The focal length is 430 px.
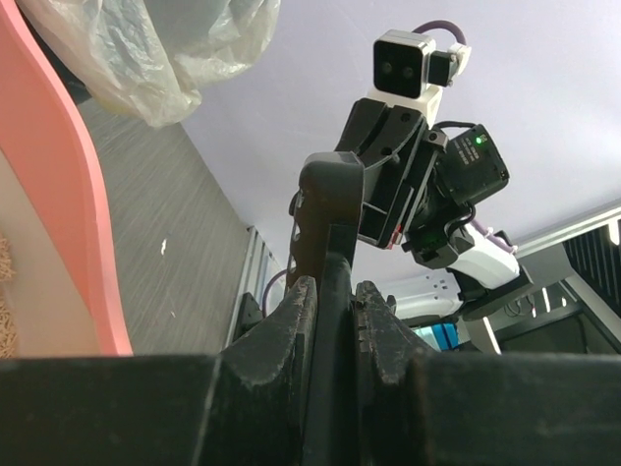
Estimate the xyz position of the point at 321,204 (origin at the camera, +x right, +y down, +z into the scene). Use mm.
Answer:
(5, -12, 178)

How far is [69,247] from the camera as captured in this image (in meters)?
0.267

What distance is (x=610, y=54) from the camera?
29.02 inches

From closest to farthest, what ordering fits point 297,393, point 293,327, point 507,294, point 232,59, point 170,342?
point 297,393
point 293,327
point 232,59
point 170,342
point 507,294

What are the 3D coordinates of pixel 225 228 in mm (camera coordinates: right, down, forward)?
(-148, -8, 759)

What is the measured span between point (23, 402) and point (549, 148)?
952mm

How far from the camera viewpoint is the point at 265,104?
2.566 feet

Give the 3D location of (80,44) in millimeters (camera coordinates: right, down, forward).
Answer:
(-130, -107, 249)

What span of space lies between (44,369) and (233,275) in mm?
687

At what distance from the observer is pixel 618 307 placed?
143.87 inches

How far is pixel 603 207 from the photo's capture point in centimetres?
87.3

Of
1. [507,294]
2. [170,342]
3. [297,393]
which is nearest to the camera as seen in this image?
[297,393]

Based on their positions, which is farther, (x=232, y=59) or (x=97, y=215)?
(x=232, y=59)

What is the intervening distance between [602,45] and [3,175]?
90.6cm

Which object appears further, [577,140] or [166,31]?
[577,140]

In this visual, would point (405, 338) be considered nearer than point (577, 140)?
Yes

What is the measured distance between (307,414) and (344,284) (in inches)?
2.51

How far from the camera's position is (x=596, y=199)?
872 mm

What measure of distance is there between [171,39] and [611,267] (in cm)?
437.9

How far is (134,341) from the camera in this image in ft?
1.406

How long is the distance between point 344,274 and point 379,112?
0.187 metres

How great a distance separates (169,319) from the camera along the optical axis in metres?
0.498

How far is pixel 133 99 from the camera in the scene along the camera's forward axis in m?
0.289
